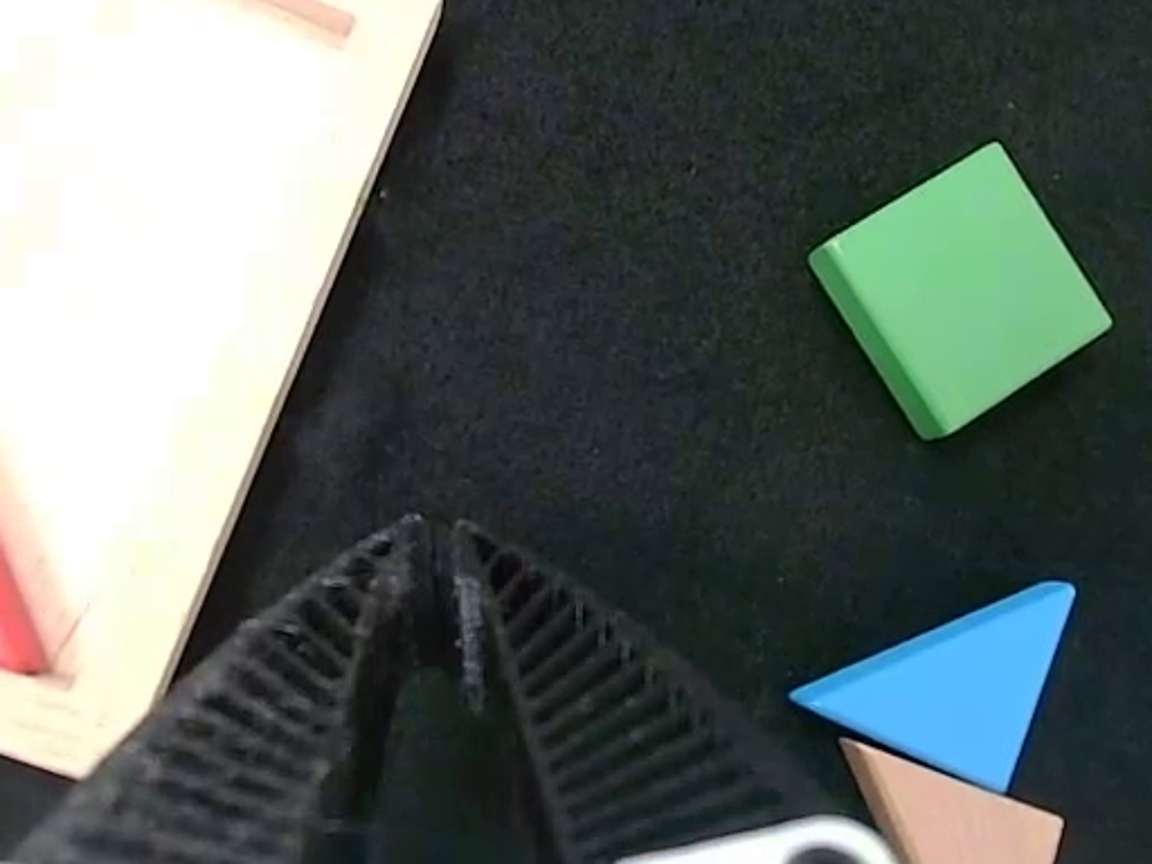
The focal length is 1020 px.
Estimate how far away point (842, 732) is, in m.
0.158
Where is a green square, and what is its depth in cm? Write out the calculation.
Pixel: (959, 286)
Endpoints: (900, 197), (1020, 386)
Size in the image = √((1020 - 900)² + (386 - 197)²) = 224 px
Real size ≈ 3.5 cm
Distance from the camera = focal length × real size / size in the image = 1020 × 3.5 / 224 = 15.9 cm
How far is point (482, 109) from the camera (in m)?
0.163
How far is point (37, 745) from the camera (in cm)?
13.3
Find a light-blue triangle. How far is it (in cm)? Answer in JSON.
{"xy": [948, 696], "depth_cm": 15.4}
